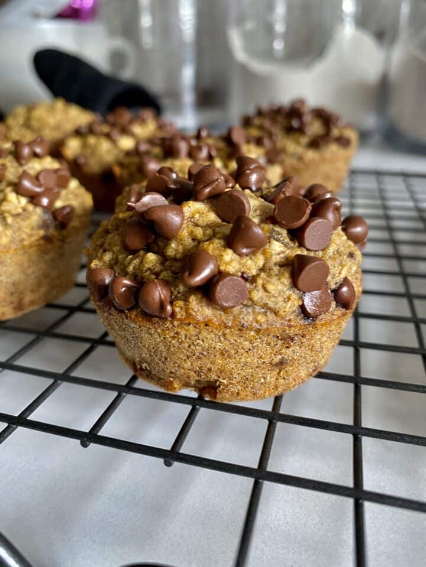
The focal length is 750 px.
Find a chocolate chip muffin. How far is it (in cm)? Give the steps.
Pixel: (226, 282)
Opposite edges: (89, 289), (359, 274)
Span in the image = √((359 − 89)² + (289 − 274)²) = 270 px
Physical span ≈ 7.3 cm
Depth = focal length × physical span ÷ span in the image = 750 × 7.3 ÷ 270 = 20.3 cm
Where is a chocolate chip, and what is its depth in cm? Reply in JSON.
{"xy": [246, 236], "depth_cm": 19.2}
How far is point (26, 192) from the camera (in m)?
0.240
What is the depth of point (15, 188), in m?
0.241
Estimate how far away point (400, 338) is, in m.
0.256
